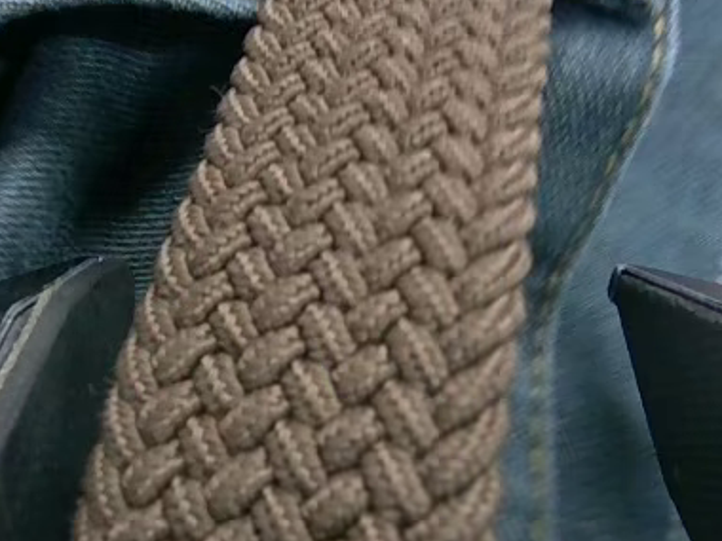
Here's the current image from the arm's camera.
Q: How far do you reckon point (399,202) is from point (230,441) in cm?
A: 2.4 centimetres
Q: How far is point (399,202) from where the picture was taken in cm?
A: 6.5 centimetres
Q: Depth to point (219,207), please. Report lengths in cm.
A: 6.7 centimetres
Q: What is the true 3D distance from point (211,287) to point (352,88) in cm?
A: 2.4 centimetres
Q: how far away is point (352,88) from the camera in this shot
Report lengths in cm.
A: 7.2 centimetres
Q: Need depth of point (6,338) from the camera. Report lengths in cm.
A: 6.6 centimetres
Q: Looking at this photo, what's the depth of point (230,441) in cm?
A: 5.7 centimetres
